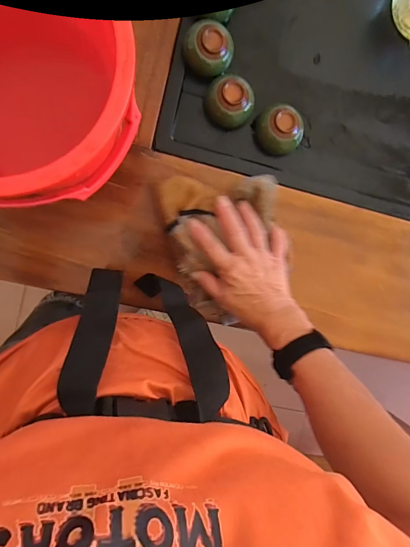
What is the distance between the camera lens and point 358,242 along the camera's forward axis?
515 millimetres

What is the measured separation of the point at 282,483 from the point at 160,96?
17.51 inches

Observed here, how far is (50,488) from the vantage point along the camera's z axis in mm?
149

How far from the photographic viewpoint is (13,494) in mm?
143

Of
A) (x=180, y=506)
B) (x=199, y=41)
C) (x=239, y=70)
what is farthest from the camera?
(x=239, y=70)

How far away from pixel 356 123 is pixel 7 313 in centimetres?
124.7

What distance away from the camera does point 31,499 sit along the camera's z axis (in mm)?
142

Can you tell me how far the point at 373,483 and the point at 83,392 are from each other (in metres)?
0.23

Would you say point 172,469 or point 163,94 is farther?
point 163,94

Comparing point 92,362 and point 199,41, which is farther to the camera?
point 199,41

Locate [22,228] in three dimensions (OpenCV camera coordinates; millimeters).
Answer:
(-224, -55, 446)

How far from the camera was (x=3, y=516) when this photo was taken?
13.4 cm

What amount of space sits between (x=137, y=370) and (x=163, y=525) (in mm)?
153

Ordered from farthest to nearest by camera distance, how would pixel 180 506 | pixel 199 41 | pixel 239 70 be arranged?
pixel 239 70 → pixel 199 41 → pixel 180 506

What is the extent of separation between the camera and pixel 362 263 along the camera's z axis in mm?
518

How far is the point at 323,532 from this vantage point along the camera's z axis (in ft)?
0.50

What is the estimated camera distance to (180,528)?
140mm

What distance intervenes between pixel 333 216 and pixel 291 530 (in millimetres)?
424

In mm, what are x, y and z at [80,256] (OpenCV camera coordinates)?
(-157, -22, 458)

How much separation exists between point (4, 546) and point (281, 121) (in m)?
0.47

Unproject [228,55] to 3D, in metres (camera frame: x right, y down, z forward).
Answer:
(0.029, -0.276, 0.460)

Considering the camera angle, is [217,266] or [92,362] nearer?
[92,362]

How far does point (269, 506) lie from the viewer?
15.7 cm
